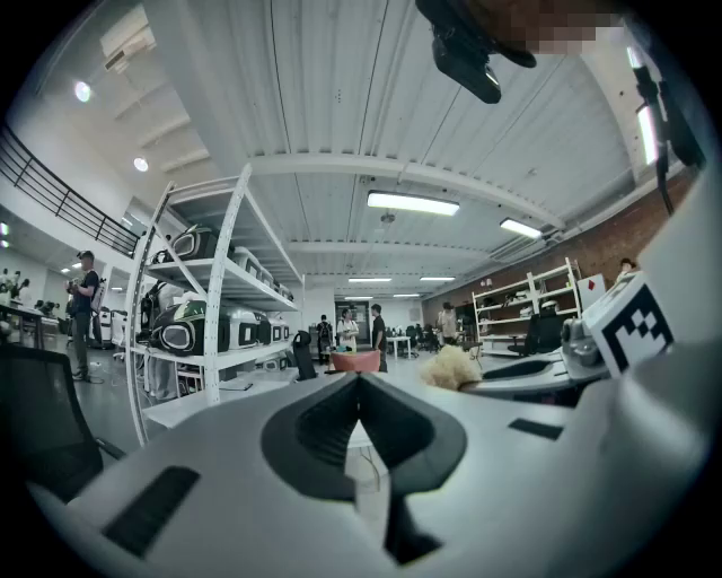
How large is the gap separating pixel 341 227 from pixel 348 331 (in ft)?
6.700

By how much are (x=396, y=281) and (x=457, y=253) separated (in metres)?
1.955

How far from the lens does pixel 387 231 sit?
305.8 centimetres

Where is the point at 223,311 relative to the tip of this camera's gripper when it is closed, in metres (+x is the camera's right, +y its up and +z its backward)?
(-0.699, -0.053, -0.632)

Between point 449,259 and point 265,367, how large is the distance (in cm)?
470.3

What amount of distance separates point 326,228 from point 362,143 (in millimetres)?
1623

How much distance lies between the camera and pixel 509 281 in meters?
3.845

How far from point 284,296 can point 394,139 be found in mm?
2018

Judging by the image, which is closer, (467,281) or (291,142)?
(291,142)

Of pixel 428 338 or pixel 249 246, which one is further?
pixel 428 338

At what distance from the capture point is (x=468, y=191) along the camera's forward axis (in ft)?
5.664

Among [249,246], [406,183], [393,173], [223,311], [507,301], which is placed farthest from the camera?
[507,301]

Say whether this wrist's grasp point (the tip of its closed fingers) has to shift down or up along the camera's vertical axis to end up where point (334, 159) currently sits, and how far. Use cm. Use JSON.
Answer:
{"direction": "up", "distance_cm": 134.0}

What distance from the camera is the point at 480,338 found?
454.6cm

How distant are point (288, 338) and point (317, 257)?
8.015ft

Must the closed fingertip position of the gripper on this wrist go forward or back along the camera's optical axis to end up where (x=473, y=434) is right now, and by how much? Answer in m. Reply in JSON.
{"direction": "back", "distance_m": 0.070}

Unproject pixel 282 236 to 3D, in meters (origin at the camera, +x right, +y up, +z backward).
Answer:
(-1.376, 0.972, -2.867)

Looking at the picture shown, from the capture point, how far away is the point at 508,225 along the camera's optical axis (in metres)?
2.113

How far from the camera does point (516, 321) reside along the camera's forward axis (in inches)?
134.19

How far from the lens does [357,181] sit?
6.138ft

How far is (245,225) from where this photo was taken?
0.979 m

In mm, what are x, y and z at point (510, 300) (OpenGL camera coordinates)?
(3892, -271, -3558)

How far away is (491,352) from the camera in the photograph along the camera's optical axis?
4032 mm

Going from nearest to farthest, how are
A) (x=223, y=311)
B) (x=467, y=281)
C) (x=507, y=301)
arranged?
(x=223, y=311), (x=507, y=301), (x=467, y=281)

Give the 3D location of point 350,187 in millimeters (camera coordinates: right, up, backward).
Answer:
(-110, 1300, -1982)

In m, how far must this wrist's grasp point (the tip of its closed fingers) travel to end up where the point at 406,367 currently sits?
4.746

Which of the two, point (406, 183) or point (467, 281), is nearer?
point (406, 183)
